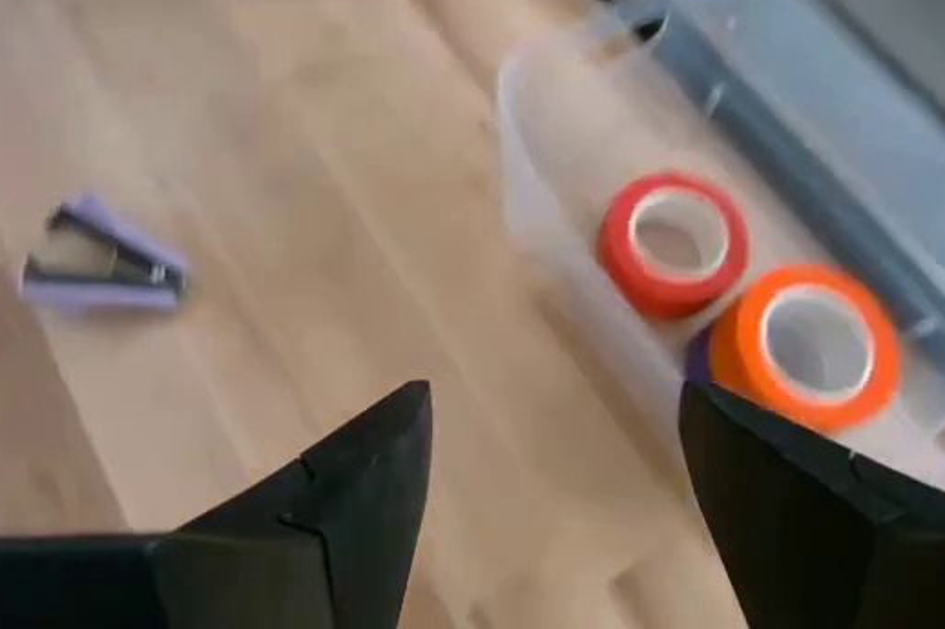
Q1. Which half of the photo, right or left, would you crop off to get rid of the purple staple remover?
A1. left

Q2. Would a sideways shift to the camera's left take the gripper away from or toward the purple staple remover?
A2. toward

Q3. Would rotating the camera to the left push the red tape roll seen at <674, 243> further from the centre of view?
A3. yes

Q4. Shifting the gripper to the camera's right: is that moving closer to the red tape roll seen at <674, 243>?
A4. yes

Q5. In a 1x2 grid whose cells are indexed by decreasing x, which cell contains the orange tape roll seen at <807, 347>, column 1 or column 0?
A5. column 0

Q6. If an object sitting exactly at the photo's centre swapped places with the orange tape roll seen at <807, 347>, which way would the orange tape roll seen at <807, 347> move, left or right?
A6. left

